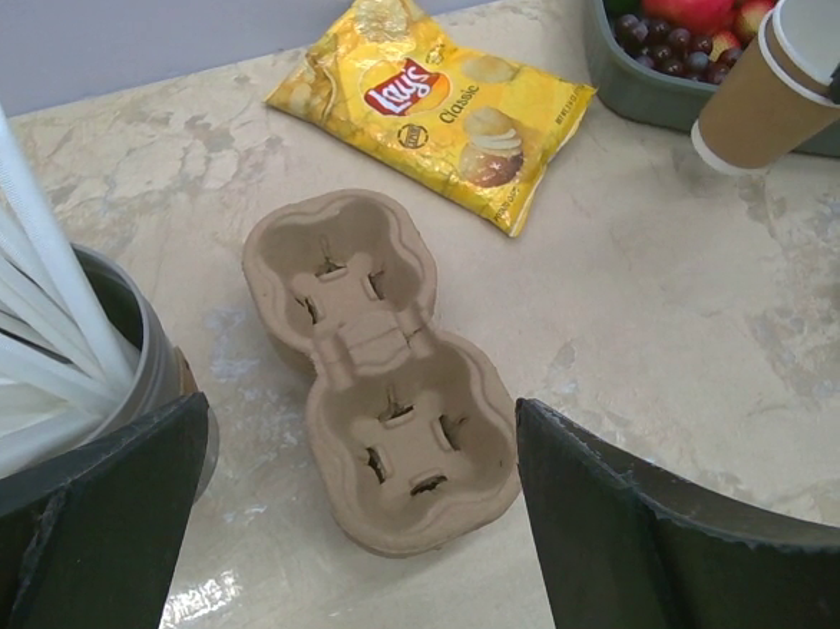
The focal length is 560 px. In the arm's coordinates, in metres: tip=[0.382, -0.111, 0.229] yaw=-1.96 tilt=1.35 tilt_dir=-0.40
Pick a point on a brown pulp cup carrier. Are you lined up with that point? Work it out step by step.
Brown pulp cup carrier: pixel (407, 417)
Spot straight below the gripper: (355, 511)
Error right in the picture ≈ 0.029 m
Error up in the picture ≈ 0.059 m
Picture right, in the arm's axes = (cos(yaw), sin(yaw)) = (cos(-1.96), sin(-1.96)) = (-0.379, -0.925)
Picture up, in the arm's axes = (-sin(yaw), cos(yaw)) = (0.925, -0.379)
Move = error right × picture right + error up × picture up = 0.029 × (-0.379, -0.925) + 0.059 × (0.925, -0.379) = (0.044, -0.049) m
Target = tip + move = (0.382, -0.111) + (0.044, -0.049) = (0.426, -0.160) m
Length of the move = √(0.044² + (-0.049)²) = 0.066 m
Lined up (within 0.02 m)? 0.066 ≥ 0.02, so no
